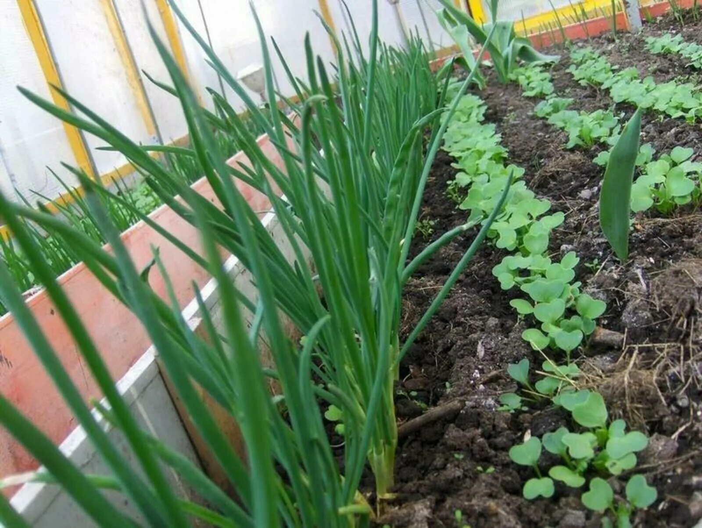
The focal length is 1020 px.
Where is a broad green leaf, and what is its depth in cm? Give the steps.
Position in the image: (619, 188)
Opposite edges: (617, 257), (637, 109)
Apparent span = √((637 - 617)² + (257 - 109)²) = 149 px
Actual span ≈ 13.9 cm
Depth = focal length · actual span / apparent span = 1020 · 13.9 / 149 = 95.2 cm
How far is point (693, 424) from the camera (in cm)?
77.7
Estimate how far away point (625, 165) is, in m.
0.94
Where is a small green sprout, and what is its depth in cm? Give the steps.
Position in the image: (532, 461)
Opposite edges: (524, 443), (542, 496)
Apparent span = √((542 - 524)² + (496 - 443)²) = 56 px
Actual span ≈ 4.3 cm
Depth = focal length · actual span / apparent span = 1020 · 4.3 / 56 = 78.3 cm
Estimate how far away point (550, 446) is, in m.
0.78
